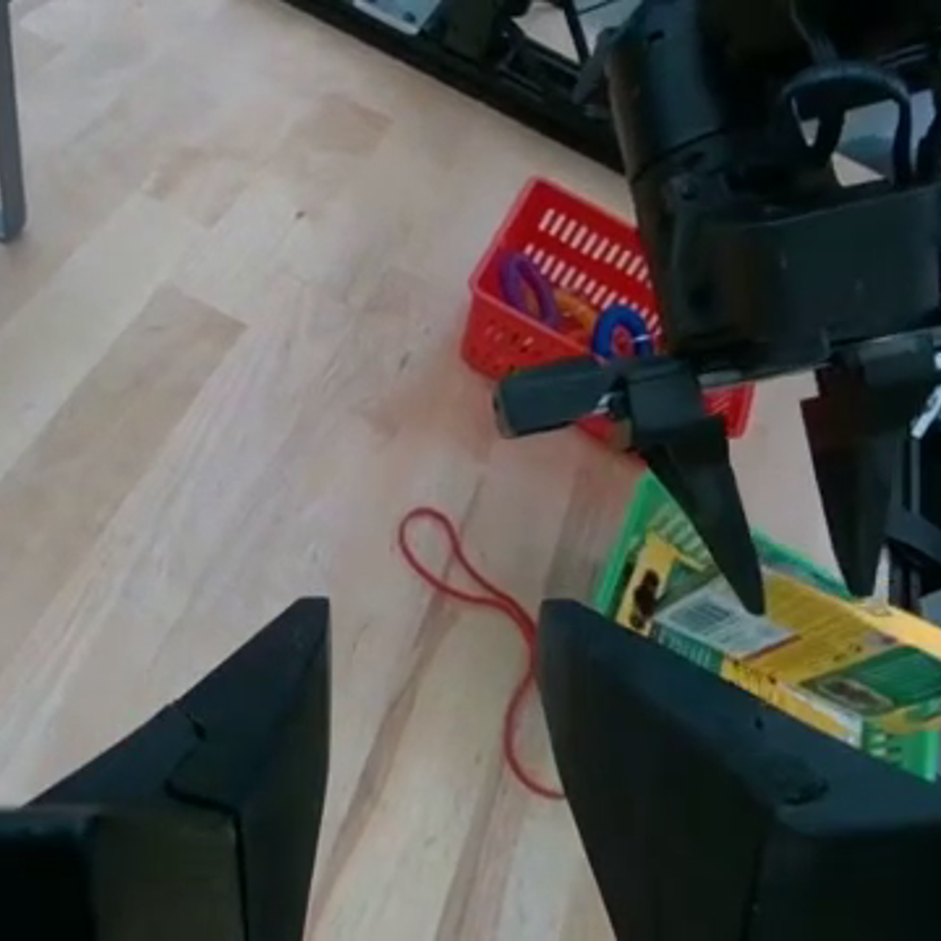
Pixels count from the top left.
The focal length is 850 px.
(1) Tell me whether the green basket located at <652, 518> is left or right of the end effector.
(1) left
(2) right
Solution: (2)
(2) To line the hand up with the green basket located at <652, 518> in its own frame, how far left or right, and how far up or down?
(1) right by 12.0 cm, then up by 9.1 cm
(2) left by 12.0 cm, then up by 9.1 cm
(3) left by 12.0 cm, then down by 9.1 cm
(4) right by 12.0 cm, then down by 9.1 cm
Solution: (4)
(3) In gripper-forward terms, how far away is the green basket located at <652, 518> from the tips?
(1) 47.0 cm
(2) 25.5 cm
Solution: (2)
